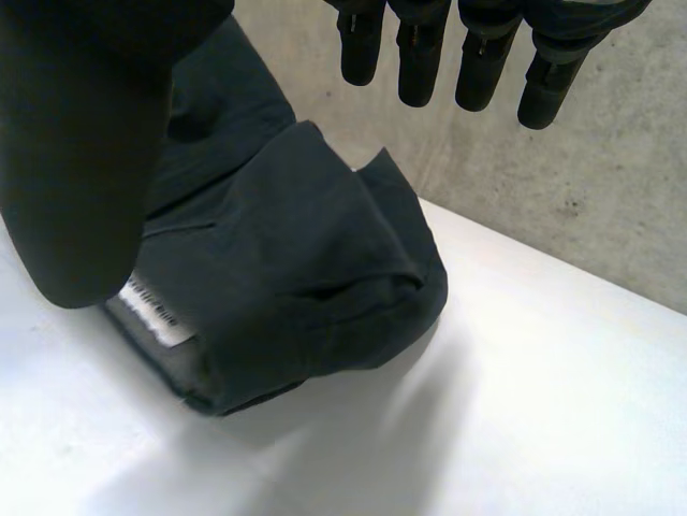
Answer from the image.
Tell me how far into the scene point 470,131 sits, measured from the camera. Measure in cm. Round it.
About 62 centimetres.

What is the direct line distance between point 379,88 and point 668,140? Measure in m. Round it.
About 0.39 metres.

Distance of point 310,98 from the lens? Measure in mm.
About 739 millimetres.

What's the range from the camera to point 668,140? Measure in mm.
About 506 millimetres.

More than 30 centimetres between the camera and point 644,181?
Yes.

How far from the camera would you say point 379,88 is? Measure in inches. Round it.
About 26 inches.

